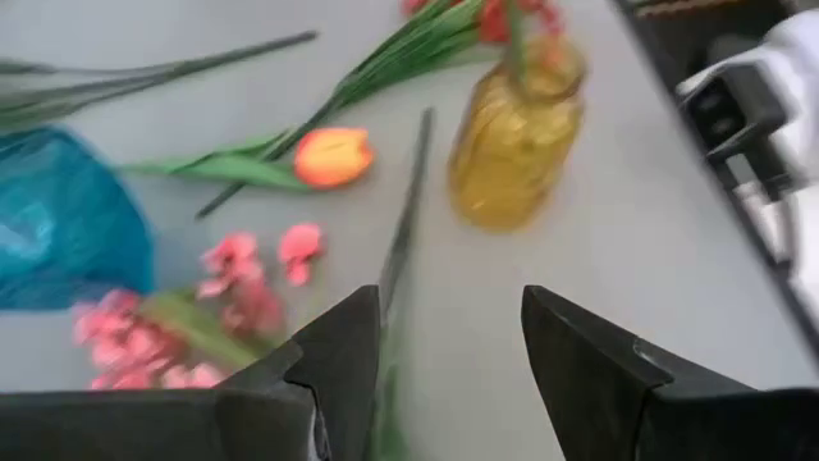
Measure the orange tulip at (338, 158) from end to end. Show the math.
Physical span: about 4.8 cm
Opposite edges: (293, 158), (373, 158)
Apparent span = 373 - 293 = 80 px
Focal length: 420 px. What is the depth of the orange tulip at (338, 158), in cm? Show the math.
Distance from the camera = focal length * physical span / apparent span = 420 * 4.8 / 80 = 25.2 cm
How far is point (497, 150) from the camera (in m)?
0.204
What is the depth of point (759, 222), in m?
0.265
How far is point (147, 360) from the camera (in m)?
0.196
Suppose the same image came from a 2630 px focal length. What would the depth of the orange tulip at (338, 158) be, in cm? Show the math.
Distance from the camera = focal length * physical span / apparent span = 2630 * 4.8 / 80 = 157.8 cm
